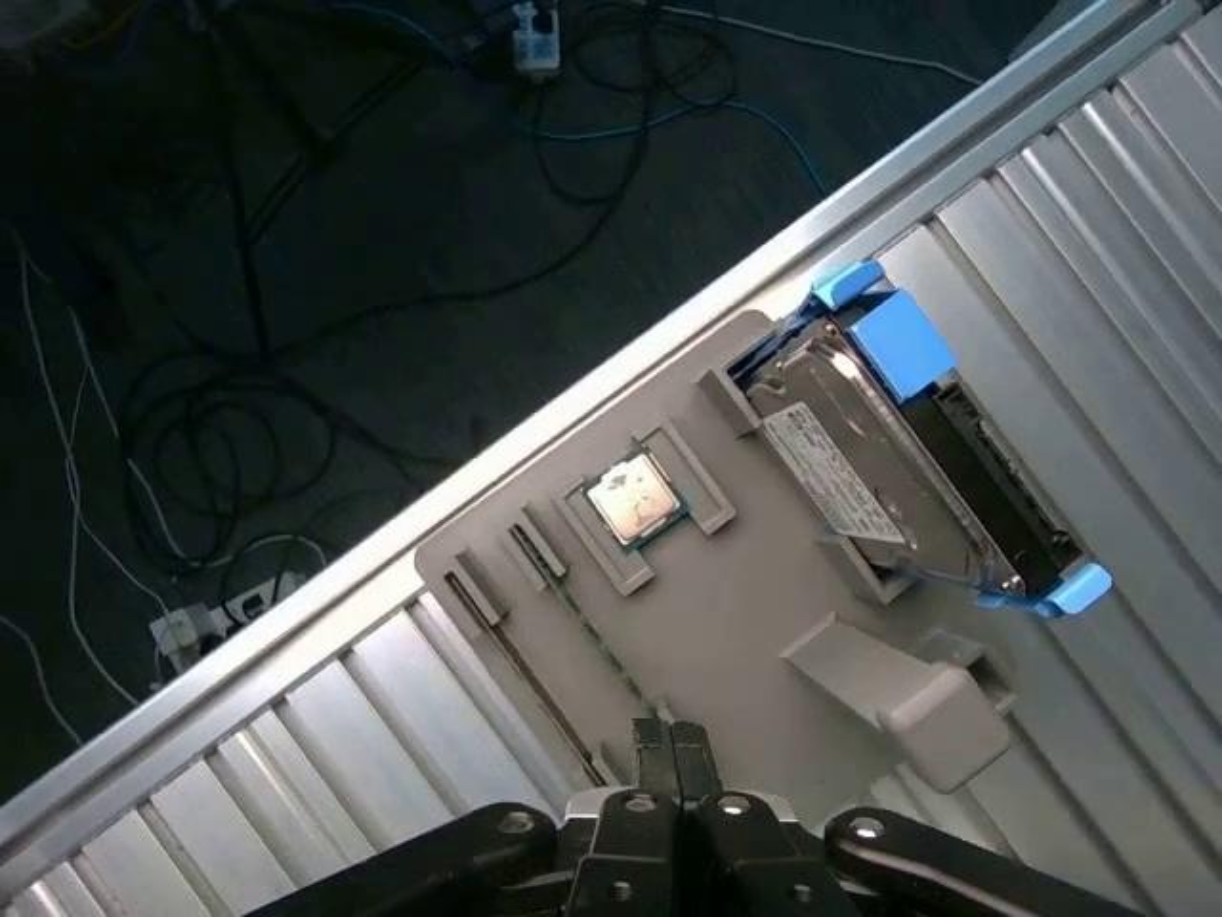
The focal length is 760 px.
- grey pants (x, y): no grey pants visible
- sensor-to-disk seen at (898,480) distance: 23.8 centimeters
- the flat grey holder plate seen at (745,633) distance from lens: 35.9 centimeters
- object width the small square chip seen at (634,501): 3.6 centimeters
